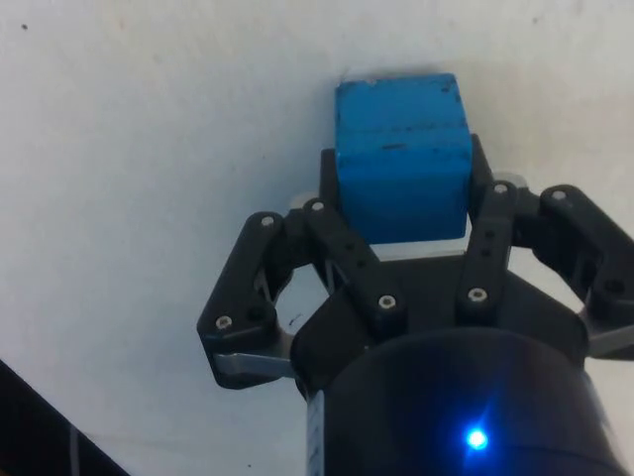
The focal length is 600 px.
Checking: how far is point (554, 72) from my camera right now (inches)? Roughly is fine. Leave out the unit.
10
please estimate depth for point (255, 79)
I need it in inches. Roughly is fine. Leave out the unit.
11
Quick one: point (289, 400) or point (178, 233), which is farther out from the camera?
point (289, 400)
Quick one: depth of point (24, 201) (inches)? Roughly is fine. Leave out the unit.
13
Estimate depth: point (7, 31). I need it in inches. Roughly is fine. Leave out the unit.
10
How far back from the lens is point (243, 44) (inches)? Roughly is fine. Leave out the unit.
10
